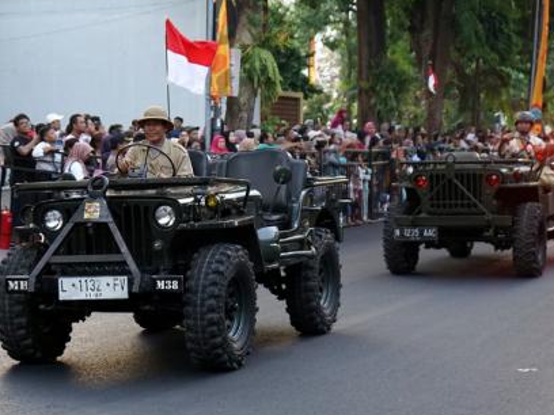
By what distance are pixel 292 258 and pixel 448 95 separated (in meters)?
41.1

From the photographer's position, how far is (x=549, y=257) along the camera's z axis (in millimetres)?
18577

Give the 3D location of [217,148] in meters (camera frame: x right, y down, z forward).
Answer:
(-0.92, -0.92, 21.26)

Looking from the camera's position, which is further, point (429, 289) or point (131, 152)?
point (429, 289)

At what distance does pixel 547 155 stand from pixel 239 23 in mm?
9872

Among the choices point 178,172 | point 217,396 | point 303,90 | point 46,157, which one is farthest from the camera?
point 303,90

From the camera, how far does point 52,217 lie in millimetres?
9319

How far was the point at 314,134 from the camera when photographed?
79.1 feet

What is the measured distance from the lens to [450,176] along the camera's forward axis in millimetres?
16118

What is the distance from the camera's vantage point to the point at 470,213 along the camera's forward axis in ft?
52.2

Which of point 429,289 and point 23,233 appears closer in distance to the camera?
point 23,233

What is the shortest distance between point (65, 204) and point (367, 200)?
56.1ft

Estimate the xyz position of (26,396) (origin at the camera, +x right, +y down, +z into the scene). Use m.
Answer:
(-1.56, 1.18, 8.44)

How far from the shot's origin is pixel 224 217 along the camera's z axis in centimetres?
951

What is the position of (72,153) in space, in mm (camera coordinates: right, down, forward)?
(-2538, -666, 16870)

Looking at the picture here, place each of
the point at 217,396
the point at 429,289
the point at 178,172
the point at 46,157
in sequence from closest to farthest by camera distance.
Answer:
1. the point at 217,396
2. the point at 178,172
3. the point at 429,289
4. the point at 46,157

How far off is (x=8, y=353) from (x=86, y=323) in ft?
8.14

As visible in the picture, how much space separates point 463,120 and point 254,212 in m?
38.7

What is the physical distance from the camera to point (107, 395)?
8476 millimetres

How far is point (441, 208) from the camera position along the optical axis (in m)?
16.1

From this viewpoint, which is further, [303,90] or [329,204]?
[303,90]

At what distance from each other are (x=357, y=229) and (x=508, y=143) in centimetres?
716

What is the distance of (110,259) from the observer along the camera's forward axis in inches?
357
